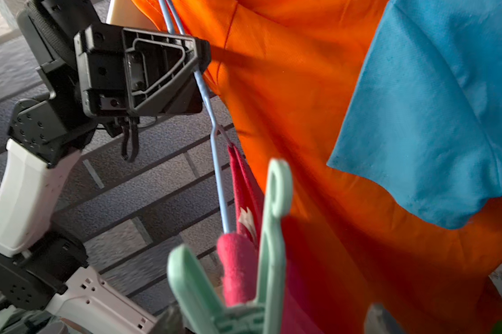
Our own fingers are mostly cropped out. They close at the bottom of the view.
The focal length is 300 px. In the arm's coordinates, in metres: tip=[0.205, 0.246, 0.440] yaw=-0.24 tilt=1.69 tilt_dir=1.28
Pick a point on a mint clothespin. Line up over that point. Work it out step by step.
Mint clothespin: at (261, 301)
Spot straight below the gripper: (273, 321)
Error right in the picture ≈ -0.001 m
Error up in the picture ≈ 0.000 m
Picture right, in the arm's axes = (cos(yaw), sin(yaw)) = (cos(-0.24), sin(-0.24)) = (0.971, -0.238)
Picture up, in the arm's axes = (-sin(yaw), cos(yaw)) = (0.238, 0.971)
Move = error right × picture right + error up × picture up = -0.001 × (0.971, -0.238) + 0.000 × (0.238, 0.971) = (-0.001, 0.000) m
Target = tip + move = (0.205, 0.246) + (-0.001, 0.000) = (0.204, 0.246) m
Distance to move = √((-0.001)² + 0.000²) = 0.001 m
Lined up already (within 0.02 m)? 0.001 < 0.02, so yes
